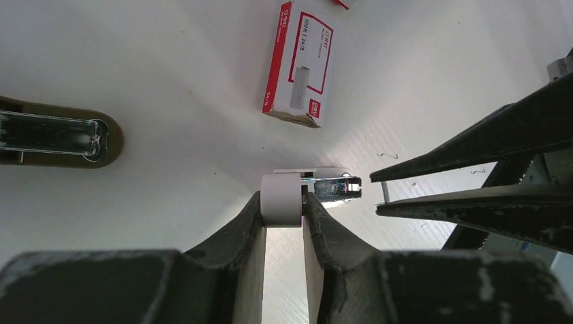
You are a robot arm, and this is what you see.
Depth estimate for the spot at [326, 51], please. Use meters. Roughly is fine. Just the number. 0.18
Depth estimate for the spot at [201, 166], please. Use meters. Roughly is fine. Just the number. 0.16
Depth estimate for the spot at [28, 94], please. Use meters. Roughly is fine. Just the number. 0.13
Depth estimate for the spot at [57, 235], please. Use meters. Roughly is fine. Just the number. 0.14
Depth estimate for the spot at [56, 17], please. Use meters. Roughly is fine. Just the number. 0.13
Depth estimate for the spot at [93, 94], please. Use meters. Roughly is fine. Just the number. 0.14
